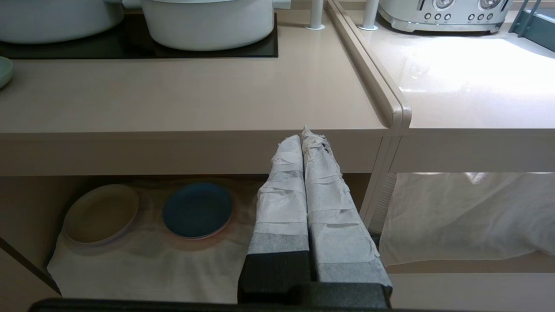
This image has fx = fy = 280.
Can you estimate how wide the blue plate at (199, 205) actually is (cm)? 18.2 cm
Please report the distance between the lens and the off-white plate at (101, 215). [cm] 74.9 cm
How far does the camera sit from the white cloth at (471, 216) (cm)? 69.3 cm
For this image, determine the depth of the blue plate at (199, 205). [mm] 775 mm
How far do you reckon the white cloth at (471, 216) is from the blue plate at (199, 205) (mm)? 709 mm
